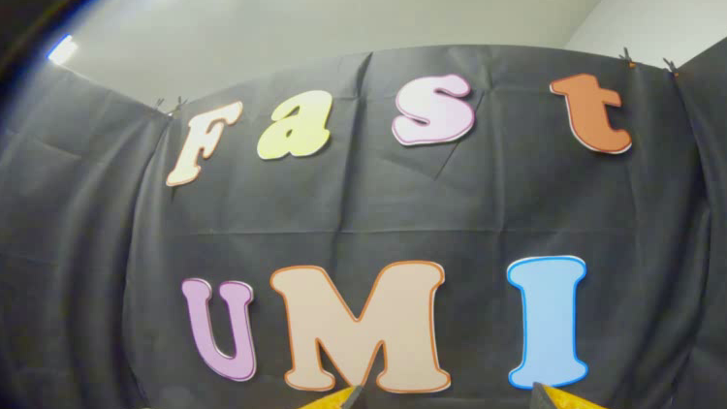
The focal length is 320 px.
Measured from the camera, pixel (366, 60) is 87.3 centimeters away.
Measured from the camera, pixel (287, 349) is 63.6 centimeters away.
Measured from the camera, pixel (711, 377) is 26.4 centimeters away.
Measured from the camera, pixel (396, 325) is 57.6 centimeters away.
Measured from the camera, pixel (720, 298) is 33.1 centimeters away.
